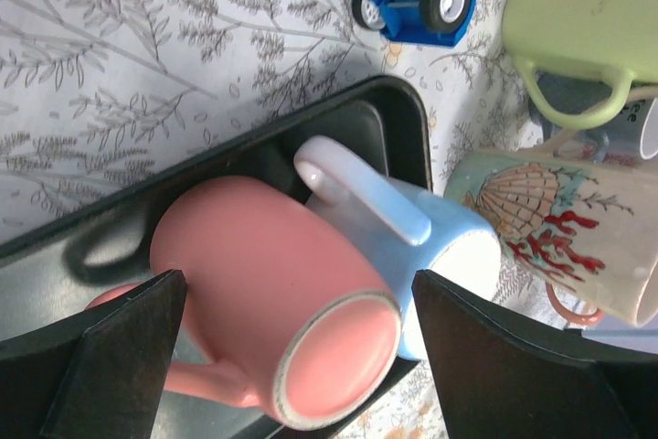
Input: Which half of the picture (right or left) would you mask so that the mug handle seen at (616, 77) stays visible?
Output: Left
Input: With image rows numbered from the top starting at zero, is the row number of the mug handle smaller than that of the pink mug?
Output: Yes
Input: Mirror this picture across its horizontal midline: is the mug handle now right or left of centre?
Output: Right
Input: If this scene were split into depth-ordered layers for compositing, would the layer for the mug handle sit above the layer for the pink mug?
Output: No
